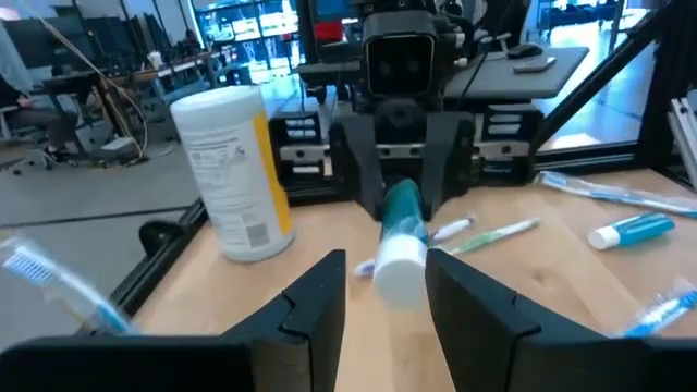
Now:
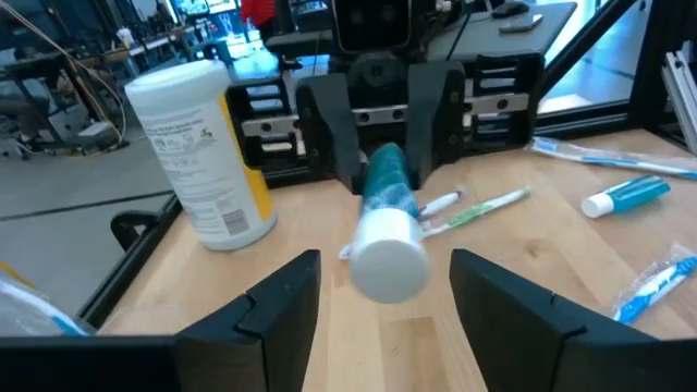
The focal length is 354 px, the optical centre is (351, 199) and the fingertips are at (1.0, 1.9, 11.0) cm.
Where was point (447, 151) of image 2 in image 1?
[456, 187]
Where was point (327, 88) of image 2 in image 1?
[357, 127]
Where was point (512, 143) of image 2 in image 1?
[515, 182]
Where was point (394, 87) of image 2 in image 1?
[413, 128]
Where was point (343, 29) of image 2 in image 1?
[373, 78]
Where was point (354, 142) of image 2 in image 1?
[377, 173]
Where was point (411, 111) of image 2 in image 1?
[426, 151]
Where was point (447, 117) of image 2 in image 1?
[457, 158]
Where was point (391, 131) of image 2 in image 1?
[408, 165]
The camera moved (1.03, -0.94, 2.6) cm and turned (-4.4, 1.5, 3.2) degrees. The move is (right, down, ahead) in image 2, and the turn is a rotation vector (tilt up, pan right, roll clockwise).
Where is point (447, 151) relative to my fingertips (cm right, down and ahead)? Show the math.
Same point in image 1: (456, 187)
Lens distortion: small
With the camera's turn undone = (456, 187) rotated by (4.4, -1.5, -3.2) degrees = (445, 154)
Disparity in y = 154 - 151 = 3 px, too small to triangulate
Depth ≈ 20.4 cm
Right of the camera = (x - centre x) * depth / focal length = (447 - 351) * 20.4 / 354 = 5.5 cm
Down from the camera = (y - centre y) * depth / focal length = (151 - 199) * 20.4 / 354 = -2.8 cm
Offset = (right, down, depth) - fingertips = (5.5, -2.8, 20.4) - (1.0, 1.9, 11.0) = (4.5, -4.7, 9.4) cm
If I closed now, would that point be between the fingertips? no
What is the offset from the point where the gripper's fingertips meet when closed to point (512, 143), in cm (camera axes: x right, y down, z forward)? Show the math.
Same point in image 1: (515, 182)
Lens distortion: small
With the camera's turn undone = (515, 182) rotated by (4.4, -1.5, -3.2) degrees = (503, 146)
Disparity in x = 503 - 512 = -9 px, too small to triangulate
Depth ≈ 21.6 cm
Right of the camera = (x - centre x) * depth / focal length = (512 - 351) * 21.6 / 354 = 9.8 cm
Down from the camera = (y - centre y) * depth / focal length = (143 - 199) * 21.6 / 354 = -3.4 cm
Offset = (right, down, depth) - fingertips = (9.8, -3.4, 21.6) - (1.0, 1.9, 11.0) = (8.8, -5.3, 10.6) cm
If I closed now, would that point be between the fingertips? no
